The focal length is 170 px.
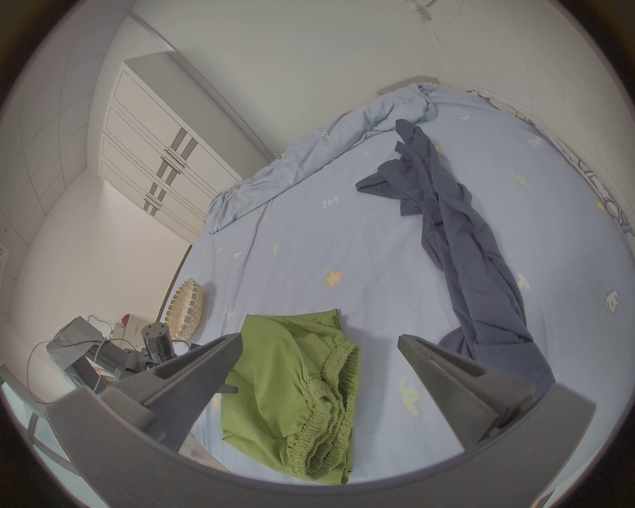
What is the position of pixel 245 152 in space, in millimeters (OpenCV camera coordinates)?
(-643, -917, 1341)

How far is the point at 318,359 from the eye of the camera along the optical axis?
0.205m

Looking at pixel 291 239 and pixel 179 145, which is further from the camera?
pixel 179 145

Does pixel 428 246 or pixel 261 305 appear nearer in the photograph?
pixel 428 246

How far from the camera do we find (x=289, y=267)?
1.373ft

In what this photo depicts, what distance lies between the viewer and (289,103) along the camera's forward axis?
3.763ft

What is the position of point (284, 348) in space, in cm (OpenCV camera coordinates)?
(-5.0, 14.3, 24.0)

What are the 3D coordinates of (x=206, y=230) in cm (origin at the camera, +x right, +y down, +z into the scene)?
(-87.0, -19.0, 120.0)

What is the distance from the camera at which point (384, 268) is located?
0.930ft

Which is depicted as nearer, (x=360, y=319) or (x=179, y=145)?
(x=360, y=319)

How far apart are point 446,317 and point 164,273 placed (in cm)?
418.7

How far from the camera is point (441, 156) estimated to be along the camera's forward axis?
33.7 centimetres

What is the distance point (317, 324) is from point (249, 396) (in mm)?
187

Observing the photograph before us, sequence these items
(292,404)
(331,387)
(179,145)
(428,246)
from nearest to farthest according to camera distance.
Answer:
(331,387)
(292,404)
(428,246)
(179,145)

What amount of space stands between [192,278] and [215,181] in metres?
0.919

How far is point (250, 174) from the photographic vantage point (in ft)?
4.410

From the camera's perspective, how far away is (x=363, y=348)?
23.1cm

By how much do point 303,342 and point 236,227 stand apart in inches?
28.78

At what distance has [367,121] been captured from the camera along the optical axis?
0.550 meters

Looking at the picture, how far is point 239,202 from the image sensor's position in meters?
0.866

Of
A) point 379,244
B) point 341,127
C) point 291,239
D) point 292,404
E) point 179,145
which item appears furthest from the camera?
point 179,145

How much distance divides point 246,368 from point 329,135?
80.8 centimetres

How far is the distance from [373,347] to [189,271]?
1120 mm
